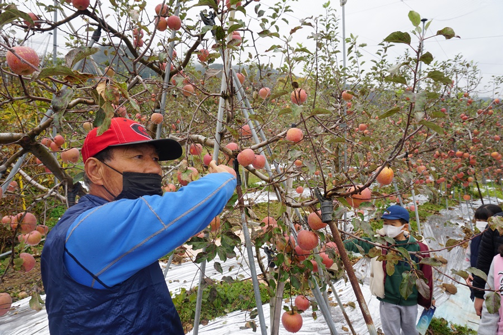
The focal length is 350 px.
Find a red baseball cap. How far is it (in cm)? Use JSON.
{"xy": [128, 137], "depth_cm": 91.3}
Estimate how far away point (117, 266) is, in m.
0.752
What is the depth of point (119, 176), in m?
0.926
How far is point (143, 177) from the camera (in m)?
0.938
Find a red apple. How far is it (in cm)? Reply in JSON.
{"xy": [19, 63], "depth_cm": 89.3}
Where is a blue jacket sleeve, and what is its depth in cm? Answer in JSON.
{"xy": [141, 229], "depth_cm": 74.2}
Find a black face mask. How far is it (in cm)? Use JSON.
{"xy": [138, 185], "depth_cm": 91.8}
